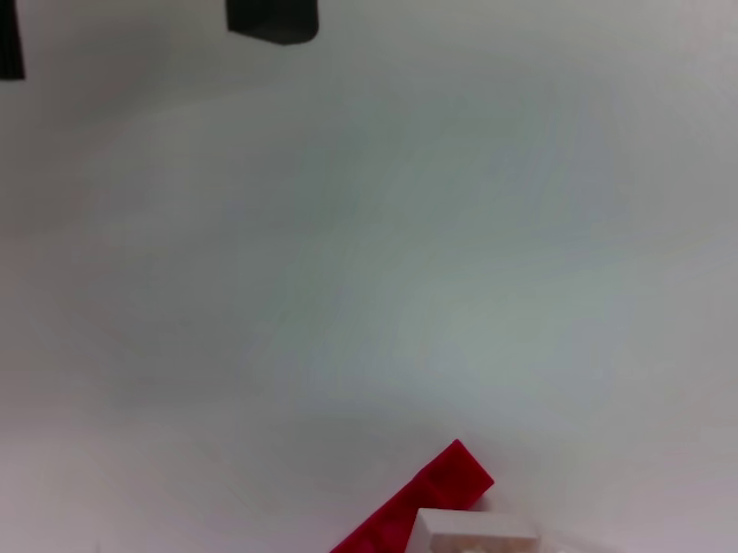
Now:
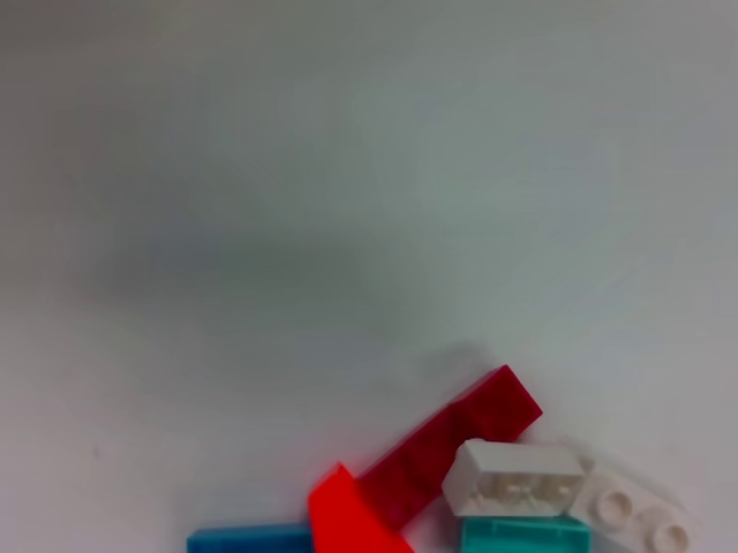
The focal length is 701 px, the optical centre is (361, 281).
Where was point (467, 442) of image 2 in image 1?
[420, 511]
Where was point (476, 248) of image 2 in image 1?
[427, 338]
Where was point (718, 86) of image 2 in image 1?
[624, 188]
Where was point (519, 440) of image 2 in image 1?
[474, 507]
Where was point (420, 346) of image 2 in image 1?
[382, 428]
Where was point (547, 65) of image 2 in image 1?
[474, 182]
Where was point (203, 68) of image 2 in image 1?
[192, 208]
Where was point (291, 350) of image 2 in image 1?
[268, 440]
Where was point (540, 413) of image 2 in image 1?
[491, 482]
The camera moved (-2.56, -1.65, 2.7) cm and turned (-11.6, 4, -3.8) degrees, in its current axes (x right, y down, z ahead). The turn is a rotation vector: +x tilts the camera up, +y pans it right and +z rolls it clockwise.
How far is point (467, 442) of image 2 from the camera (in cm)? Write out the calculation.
Match in image 1: (420, 511)
Lens distortion: small
With the camera's turn undone = (420, 511) rotated by (11.6, -4, 3.8) degrees = (359, 363)
Shift in x = 359 - 467 = -108 px
Pixels from centre = 359 - 361 = -2 px
Depth = (focal length * move right - pixels from centre * move ahead) / shift = (701 * (-2.56) - (-2) * 2.7) / (-108) = (-1794.56 - (-5.4)) / (-108) = -1789.16 / (-108) = 16.6 cm
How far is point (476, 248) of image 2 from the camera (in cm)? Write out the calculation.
Match in image 1: (427, 338)
Lens distortion: small
With the camera's turn undone = (427, 338) rotated by (11.6, -4, 3.8) degrees = (379, 198)
Shift in x = 379 - 476 = -97 px
Pixels from centre = 379 - 361 = 18 px
Depth = (focal length * move right - pixels from centre * move ahead) / shift = (701 * (-2.56) - 18 * 2.7) / (-97) = (-1794.56 - 48.6) / (-97) = -1843.16 / (-97) = 19.0 cm
